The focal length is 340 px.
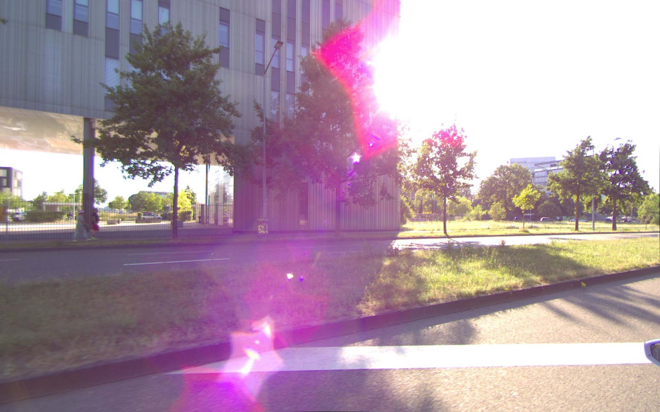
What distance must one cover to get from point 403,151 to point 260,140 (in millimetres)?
9168

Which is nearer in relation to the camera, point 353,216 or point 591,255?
point 591,255

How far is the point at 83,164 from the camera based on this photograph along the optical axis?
21.1m

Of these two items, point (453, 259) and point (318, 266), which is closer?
point (318, 266)

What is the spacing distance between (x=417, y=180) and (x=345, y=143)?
23.6ft

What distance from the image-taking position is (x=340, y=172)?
21.8 m

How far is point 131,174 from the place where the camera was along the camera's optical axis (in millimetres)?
17102

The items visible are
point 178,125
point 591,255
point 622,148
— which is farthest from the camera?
point 622,148

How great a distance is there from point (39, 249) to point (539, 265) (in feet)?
55.6

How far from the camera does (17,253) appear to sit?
37.8 ft

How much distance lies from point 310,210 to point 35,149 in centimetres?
2814

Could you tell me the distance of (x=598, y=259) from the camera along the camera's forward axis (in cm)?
872

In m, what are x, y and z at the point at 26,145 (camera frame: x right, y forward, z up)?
(-27.75, 30.74, 5.54)

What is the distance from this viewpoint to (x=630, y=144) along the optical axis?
4183 centimetres

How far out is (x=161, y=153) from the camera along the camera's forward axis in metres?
17.1

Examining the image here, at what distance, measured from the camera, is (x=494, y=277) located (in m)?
6.27

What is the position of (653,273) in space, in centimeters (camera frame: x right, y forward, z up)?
(779, 822, -152)

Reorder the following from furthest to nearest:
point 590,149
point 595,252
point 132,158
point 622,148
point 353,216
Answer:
point 590,149 > point 622,148 > point 353,216 > point 132,158 > point 595,252

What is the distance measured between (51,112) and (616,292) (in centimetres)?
2727

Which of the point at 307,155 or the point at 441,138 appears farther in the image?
the point at 441,138

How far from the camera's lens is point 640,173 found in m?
40.3

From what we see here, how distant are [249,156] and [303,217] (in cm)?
1137

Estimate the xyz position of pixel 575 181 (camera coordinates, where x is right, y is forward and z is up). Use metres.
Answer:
(26.04, 36.19, 2.82)
